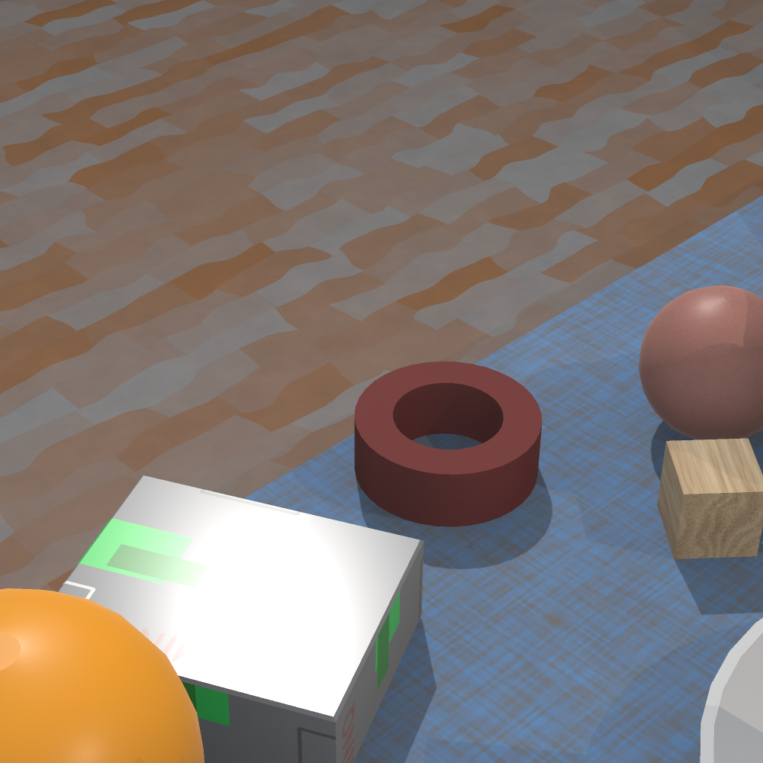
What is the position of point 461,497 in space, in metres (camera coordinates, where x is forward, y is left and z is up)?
(0.461, -0.022, -0.032)

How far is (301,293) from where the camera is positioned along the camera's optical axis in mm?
2060

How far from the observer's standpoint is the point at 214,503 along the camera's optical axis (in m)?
0.432

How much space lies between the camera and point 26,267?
82.80 inches

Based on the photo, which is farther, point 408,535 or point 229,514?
point 408,535

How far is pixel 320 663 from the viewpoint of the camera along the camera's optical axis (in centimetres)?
38.5

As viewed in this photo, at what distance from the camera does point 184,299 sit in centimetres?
204.6

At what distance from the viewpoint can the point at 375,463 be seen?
466 millimetres

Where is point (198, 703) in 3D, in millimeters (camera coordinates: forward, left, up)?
(384, 42, -75)

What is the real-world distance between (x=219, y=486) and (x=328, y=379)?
0.224 metres

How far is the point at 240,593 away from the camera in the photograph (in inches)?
15.92

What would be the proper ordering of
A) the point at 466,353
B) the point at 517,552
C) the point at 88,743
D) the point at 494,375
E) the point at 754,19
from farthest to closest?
the point at 754,19, the point at 466,353, the point at 494,375, the point at 517,552, the point at 88,743

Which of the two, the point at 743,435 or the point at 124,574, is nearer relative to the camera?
the point at 124,574

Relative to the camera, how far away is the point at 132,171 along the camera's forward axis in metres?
2.310

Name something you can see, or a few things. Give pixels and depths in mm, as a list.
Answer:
- box (260, 615): 398 mm

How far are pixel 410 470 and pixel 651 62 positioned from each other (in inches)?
88.96

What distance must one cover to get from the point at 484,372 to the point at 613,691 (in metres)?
0.116

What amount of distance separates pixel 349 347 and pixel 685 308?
149.1 centimetres
